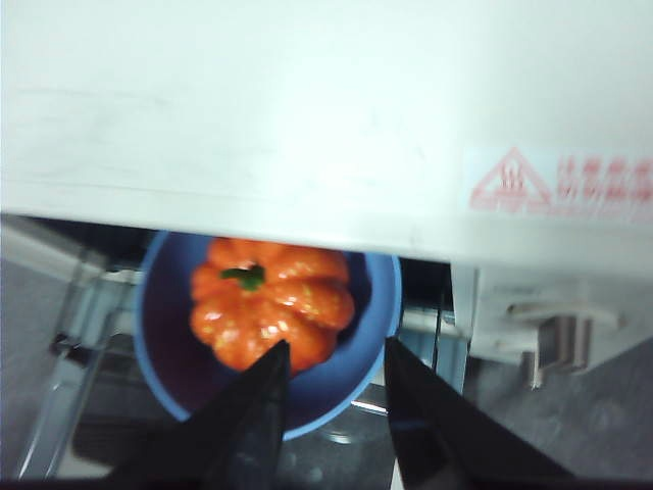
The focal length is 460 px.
Would you say the gripper sits to the left of the pumpkin at pixel (270, 300)?
[A] No [B] Yes
-> [A]
In camera terms, the target is the pumpkin at pixel (270, 300): what left/right, up/down and forward/back move should the short green stem at pixel (246, 277) make to get there? Report lengths in millimetres.
-> Right by 12 millimeters, down by 11 millimeters, back by 2 millimeters
